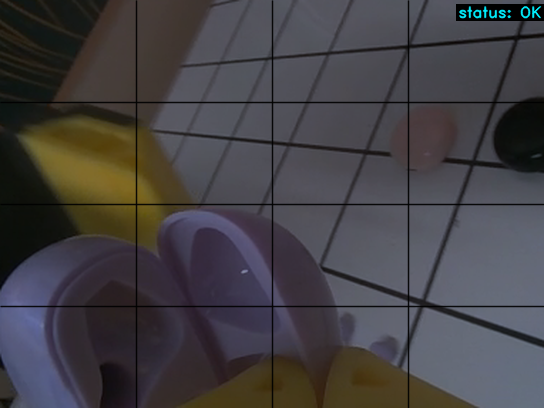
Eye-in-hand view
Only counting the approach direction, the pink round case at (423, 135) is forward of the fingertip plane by 30.0 cm.
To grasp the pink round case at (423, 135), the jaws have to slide right.
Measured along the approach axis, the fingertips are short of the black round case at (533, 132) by 24.5 cm.
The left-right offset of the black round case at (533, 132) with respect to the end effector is 13.1 cm right.
